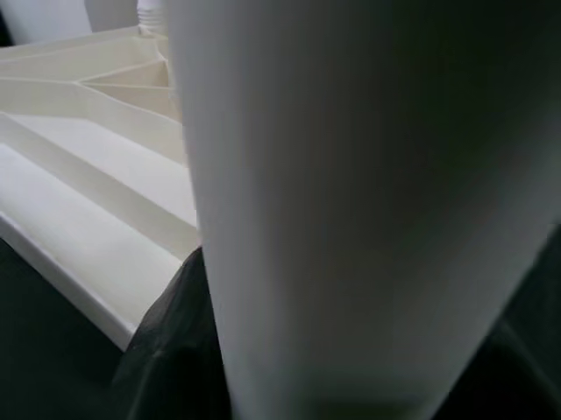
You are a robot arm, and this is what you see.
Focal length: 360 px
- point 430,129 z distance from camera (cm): 4.1
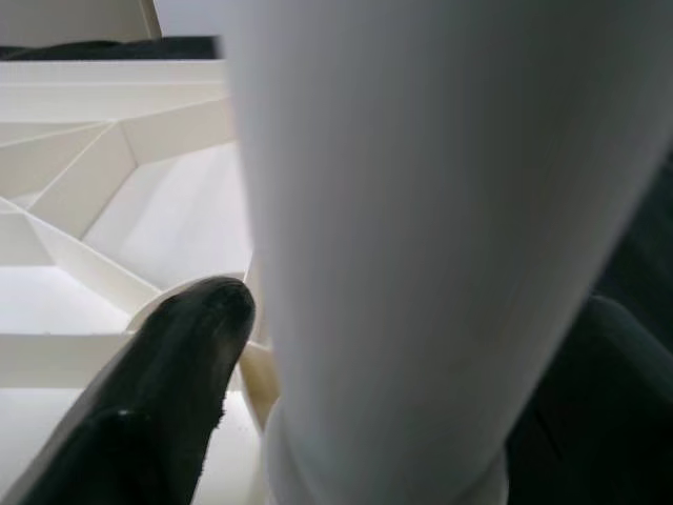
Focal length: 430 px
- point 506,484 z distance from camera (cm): 7.5
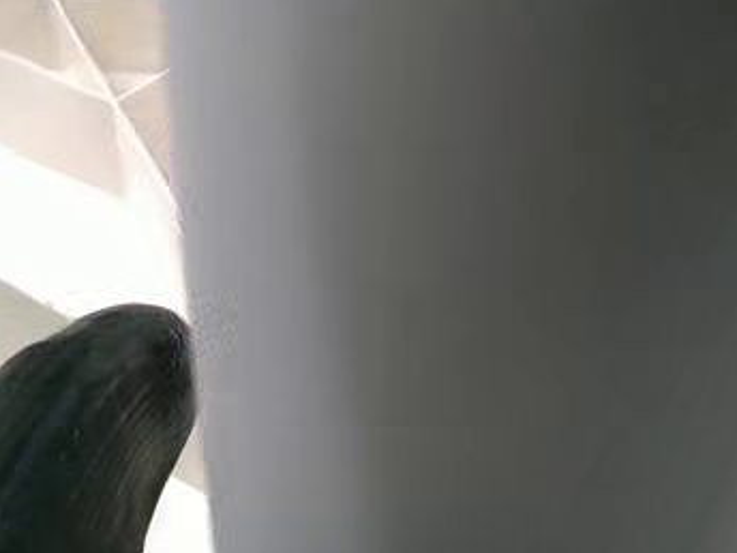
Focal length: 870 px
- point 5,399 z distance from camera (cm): 7.0
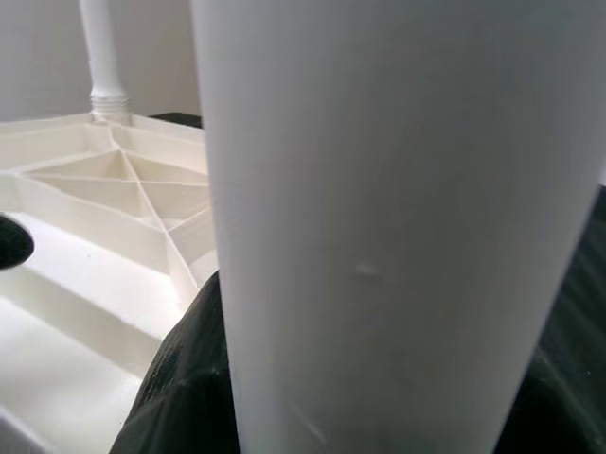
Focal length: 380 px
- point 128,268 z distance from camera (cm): 24.1
